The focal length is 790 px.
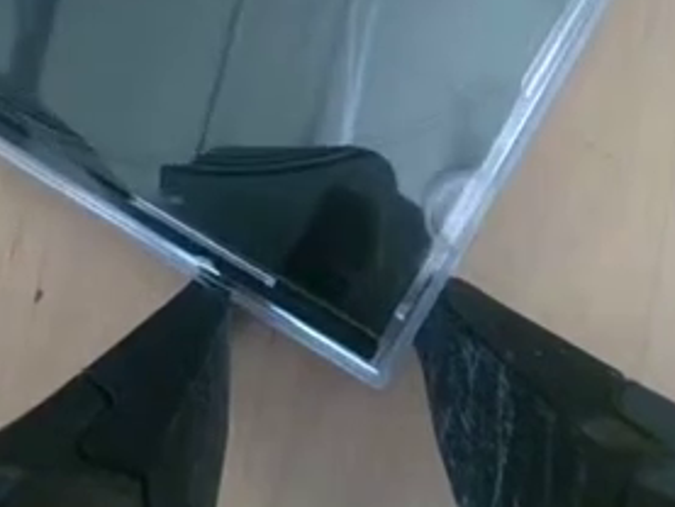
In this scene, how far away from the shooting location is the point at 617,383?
0.078 metres

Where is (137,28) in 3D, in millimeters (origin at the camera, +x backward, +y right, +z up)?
(-104, -27, 31)

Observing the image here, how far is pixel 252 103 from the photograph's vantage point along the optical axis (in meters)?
0.106

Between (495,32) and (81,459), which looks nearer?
(81,459)

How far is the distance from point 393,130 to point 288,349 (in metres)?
0.033

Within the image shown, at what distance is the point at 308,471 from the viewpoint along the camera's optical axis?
0.106 m

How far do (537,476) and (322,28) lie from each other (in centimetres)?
6.3

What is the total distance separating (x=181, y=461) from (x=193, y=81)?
5.4 centimetres

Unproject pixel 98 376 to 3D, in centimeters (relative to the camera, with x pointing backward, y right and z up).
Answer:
(-7.6, -2.3, -1.2)

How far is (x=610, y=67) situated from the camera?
114 mm

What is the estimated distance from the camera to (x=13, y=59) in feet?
0.335

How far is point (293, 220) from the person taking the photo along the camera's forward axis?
10.6cm

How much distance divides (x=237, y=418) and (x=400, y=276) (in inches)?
1.12

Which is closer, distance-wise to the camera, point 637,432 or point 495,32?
point 637,432

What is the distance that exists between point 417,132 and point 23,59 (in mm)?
55

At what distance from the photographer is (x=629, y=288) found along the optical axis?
0.113m

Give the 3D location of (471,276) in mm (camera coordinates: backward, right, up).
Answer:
(-110, 18, -3)

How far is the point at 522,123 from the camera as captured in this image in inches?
4.38

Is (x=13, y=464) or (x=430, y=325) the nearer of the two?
(x=13, y=464)

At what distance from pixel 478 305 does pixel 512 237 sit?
17 millimetres

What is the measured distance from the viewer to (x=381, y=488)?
0.350ft
